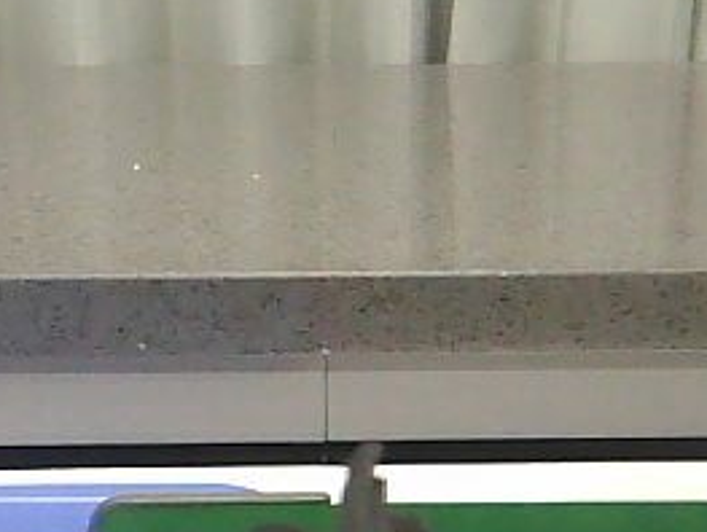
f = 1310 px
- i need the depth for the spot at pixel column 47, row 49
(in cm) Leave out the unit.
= 111
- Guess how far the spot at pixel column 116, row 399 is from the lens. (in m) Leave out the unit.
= 0.62
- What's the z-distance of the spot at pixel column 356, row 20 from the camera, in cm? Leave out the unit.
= 109
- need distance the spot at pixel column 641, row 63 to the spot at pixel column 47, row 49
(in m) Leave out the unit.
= 0.50
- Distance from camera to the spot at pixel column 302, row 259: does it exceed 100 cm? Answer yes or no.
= no
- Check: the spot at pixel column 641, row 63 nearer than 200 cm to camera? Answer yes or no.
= yes
